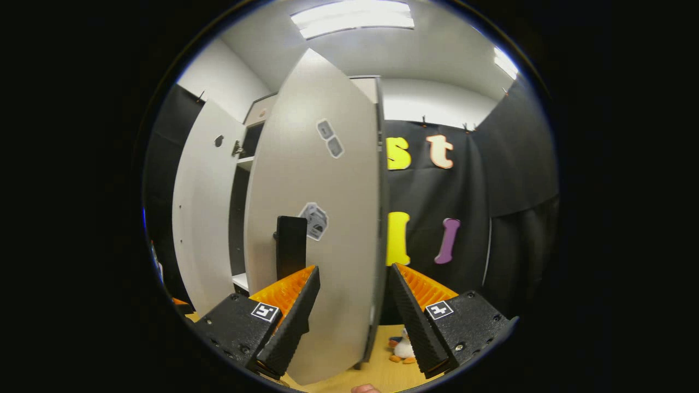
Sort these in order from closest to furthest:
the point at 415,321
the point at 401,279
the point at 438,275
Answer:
the point at 415,321, the point at 401,279, the point at 438,275

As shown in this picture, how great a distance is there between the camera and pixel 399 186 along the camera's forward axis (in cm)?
78.7

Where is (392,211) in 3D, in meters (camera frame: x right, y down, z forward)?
(0.203, 0.010, 0.776)

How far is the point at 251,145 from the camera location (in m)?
0.50

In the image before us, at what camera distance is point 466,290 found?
652 mm

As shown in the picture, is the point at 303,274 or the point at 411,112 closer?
the point at 303,274

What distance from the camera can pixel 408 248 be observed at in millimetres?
747

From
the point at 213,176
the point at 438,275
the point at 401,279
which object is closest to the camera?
the point at 401,279

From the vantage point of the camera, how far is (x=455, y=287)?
676 millimetres

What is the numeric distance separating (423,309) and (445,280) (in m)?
0.87

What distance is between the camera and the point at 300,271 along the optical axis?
0.13m

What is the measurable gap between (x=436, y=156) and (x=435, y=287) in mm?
890

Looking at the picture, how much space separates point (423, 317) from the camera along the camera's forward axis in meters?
0.06

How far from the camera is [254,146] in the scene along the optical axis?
0.52 meters

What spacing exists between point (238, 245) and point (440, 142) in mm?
1150

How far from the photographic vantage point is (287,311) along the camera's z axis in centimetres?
7.4

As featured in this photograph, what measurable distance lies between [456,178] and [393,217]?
1.476ft

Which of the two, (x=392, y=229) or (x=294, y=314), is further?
(x=392, y=229)

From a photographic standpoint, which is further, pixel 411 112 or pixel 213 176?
pixel 411 112

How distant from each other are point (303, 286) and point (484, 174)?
3.599 feet

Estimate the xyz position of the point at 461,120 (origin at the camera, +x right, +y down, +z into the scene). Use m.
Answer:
(0.801, -0.722, 0.768)

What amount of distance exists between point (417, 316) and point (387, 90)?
4.595ft

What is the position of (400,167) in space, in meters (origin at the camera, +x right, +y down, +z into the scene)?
(0.256, -0.243, 0.796)
